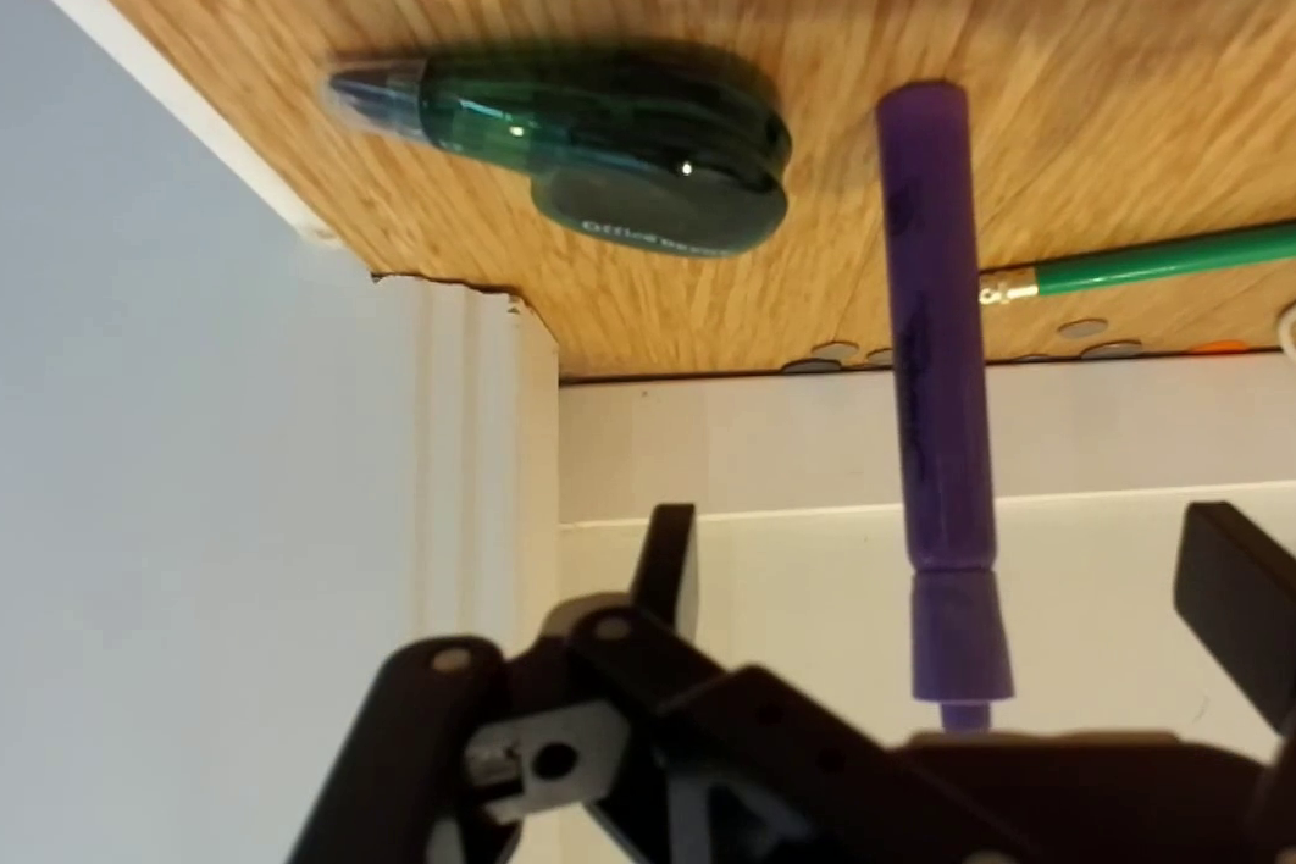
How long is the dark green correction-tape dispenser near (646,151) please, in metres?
About 0.078 metres.
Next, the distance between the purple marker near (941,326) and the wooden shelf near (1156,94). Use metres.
About 0.070 metres.
